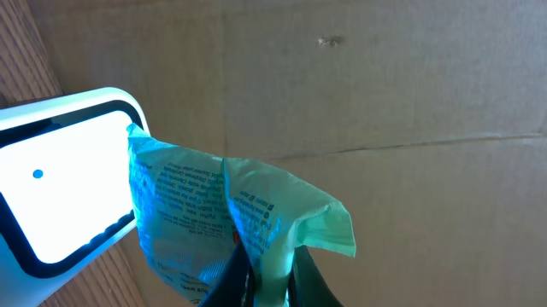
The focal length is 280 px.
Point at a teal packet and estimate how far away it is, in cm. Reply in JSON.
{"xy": [214, 200], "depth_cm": 9.7}
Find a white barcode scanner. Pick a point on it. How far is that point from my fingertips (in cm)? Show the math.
Where the fingertips would meet: pixel (270, 253), depth ≈ 9.5 cm
White barcode scanner: pixel (67, 205), depth ≈ 13.7 cm
Ahead = object depth - fingertip depth = 13.7 - 9.5 = 4.2 cm
Right of the fingertips ≈ -10.1 cm
Down from the fingertips ≈ -0.8 cm
Distance = sqrt(ahead^2 + right^2 + down^2) = sqrt(4.2^2 + (-10.1)^2 + (-0.8)^2) = 11.0 cm
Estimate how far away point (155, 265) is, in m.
0.111
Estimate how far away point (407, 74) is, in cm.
22.9
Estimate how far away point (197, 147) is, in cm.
26.1
